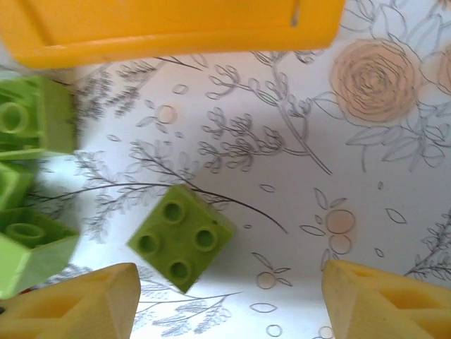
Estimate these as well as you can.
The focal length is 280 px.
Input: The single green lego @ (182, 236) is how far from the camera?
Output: 10.7 cm.
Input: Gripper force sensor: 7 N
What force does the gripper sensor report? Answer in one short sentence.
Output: The gripper sensor reports 7 N.
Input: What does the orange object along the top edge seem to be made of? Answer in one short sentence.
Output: It seems to be made of plastic.
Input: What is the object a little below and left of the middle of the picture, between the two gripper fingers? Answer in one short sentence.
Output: It is a green toy building brick with four studs on top.
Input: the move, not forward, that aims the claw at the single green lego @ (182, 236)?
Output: 1.9 cm to the left / 0.3 cm up.
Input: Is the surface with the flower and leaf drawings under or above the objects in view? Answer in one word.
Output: Under
